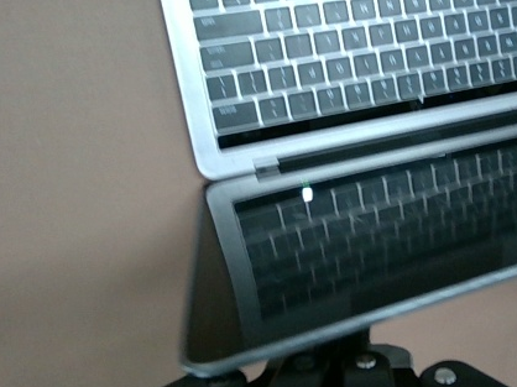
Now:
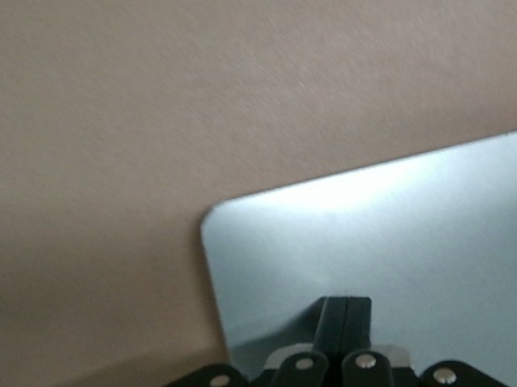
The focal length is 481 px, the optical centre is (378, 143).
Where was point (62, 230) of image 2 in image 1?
out of view
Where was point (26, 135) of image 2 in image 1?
out of view
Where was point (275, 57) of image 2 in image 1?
out of view
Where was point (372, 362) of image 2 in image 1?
on the gripper
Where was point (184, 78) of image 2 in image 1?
out of view
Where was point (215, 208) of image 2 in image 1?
out of view
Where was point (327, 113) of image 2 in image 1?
out of view
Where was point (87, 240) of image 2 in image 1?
out of view
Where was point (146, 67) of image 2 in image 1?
out of view
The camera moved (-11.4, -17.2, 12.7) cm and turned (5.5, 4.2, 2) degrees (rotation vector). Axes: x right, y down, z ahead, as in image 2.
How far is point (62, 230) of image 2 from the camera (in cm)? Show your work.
In image 1: out of view, so can't triangulate
Depth ≈ 14.2 cm
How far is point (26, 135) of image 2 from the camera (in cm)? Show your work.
In image 1: out of view, so can't triangulate
Depth ≈ 13.9 cm
